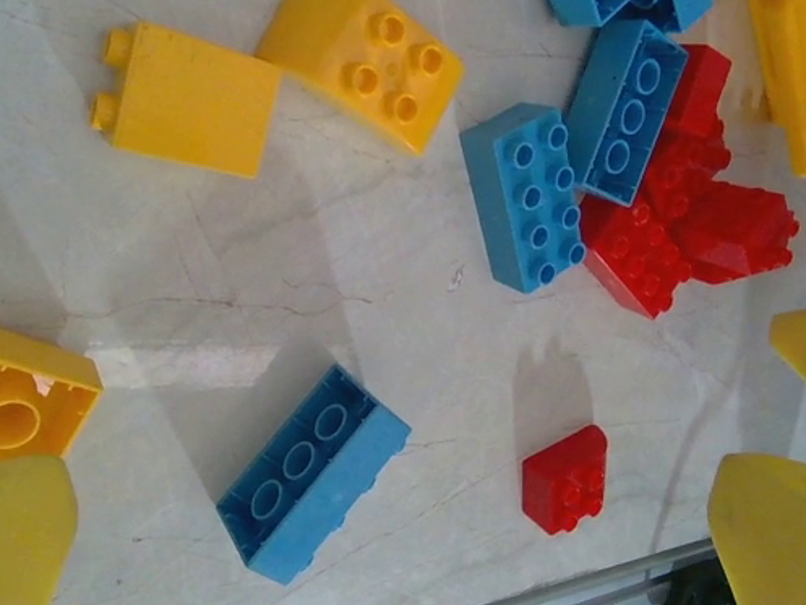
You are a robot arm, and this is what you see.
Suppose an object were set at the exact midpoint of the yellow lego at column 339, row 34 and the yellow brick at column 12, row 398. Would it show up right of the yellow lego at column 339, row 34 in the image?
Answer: no
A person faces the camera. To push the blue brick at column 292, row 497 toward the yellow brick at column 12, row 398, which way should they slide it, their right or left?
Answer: right
